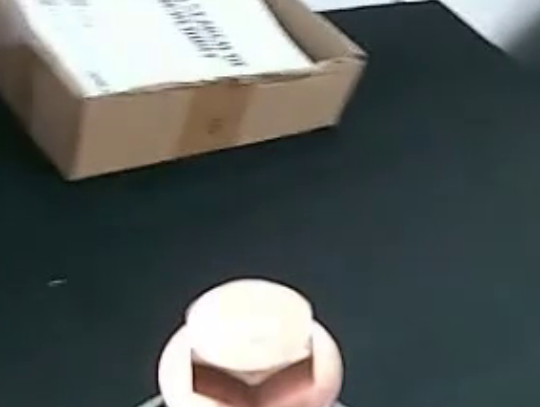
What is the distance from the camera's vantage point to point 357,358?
39.8 cm

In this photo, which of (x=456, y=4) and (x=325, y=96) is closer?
(x=325, y=96)

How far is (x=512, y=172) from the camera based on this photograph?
572 mm

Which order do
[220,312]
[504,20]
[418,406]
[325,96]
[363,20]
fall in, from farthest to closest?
[504,20] > [363,20] > [325,96] > [418,406] > [220,312]

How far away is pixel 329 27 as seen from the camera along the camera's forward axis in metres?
0.535

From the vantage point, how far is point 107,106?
1.336 ft

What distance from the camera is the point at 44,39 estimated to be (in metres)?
0.424

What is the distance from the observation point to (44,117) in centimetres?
42.2

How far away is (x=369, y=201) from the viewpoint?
49.7 cm

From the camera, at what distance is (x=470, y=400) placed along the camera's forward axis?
400 millimetres

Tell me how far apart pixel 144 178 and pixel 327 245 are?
100 mm

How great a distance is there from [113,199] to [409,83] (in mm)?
272

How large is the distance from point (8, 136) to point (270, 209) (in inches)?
5.28

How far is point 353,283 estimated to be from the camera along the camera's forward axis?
437 mm

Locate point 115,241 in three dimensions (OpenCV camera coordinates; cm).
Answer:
(-7.1, 1.8, 40.7)

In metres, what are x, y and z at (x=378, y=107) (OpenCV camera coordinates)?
(0.072, -0.063, 0.579)

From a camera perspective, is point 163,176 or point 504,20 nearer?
point 163,176

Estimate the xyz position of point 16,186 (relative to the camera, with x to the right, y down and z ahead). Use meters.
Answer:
(-0.117, -0.007, 0.414)

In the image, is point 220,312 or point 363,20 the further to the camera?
point 363,20

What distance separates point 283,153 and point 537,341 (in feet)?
0.580

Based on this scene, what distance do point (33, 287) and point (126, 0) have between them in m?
0.196

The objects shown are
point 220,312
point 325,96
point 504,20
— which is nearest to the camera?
point 220,312

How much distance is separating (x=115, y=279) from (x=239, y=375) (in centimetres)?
29.0
